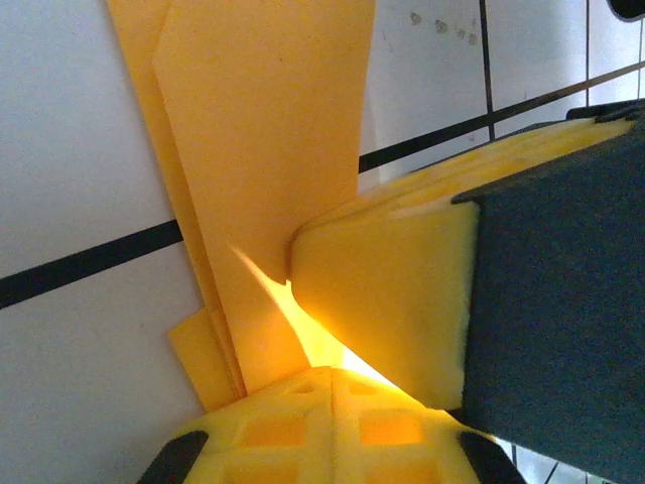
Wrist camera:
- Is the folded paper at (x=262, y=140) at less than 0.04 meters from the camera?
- no
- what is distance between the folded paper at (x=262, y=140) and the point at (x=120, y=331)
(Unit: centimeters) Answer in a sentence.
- The segment joining the folded paper at (x=262, y=140) and the point at (x=120, y=331) has a length of 4.2 centimeters.
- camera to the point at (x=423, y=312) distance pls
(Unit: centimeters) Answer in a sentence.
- From the lens, the point at (x=423, y=312) is about 6.0 centimeters away.
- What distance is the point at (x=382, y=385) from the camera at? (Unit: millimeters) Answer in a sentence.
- In camera coordinates, the point at (x=382, y=385) has a depth of 81 millimeters.
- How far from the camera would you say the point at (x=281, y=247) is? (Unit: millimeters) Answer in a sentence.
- Relative to the camera, the point at (x=281, y=247) sits at a depth of 82 millimeters.
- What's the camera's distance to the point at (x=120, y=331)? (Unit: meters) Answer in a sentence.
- The point at (x=120, y=331) sits 0.065 meters from the camera.
